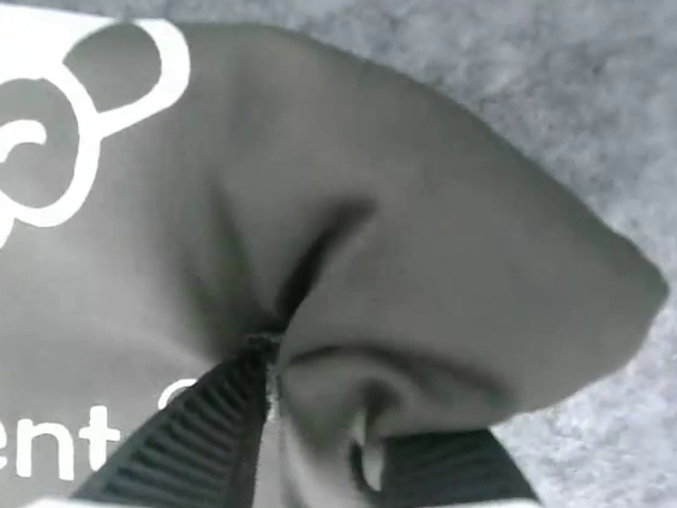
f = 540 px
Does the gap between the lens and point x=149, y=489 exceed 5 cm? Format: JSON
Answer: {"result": true}
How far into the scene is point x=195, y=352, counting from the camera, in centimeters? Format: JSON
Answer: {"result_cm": 13}
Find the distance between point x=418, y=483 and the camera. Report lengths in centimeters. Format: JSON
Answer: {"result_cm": 8}
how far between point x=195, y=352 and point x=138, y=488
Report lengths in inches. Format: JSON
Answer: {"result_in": 2}
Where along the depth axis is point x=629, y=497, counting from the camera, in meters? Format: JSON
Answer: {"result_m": 0.14}
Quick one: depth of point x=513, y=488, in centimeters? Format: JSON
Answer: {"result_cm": 8}
